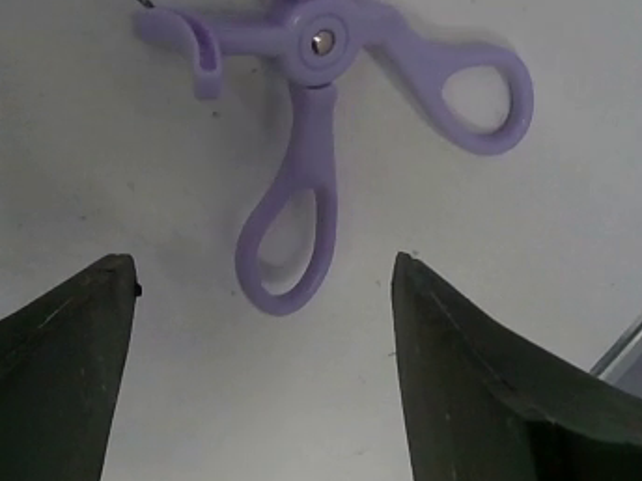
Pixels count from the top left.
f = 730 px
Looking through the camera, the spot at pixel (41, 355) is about 9.6 centimeters away.
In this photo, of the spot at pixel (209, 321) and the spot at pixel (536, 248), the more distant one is the spot at pixel (536, 248).
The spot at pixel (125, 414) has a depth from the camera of 18.5 centimeters.
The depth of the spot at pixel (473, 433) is 8.6 centimeters.
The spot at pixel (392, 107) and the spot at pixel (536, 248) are 7.0 centimeters apart.
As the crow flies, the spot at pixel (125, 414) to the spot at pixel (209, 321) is 3.3 centimeters.
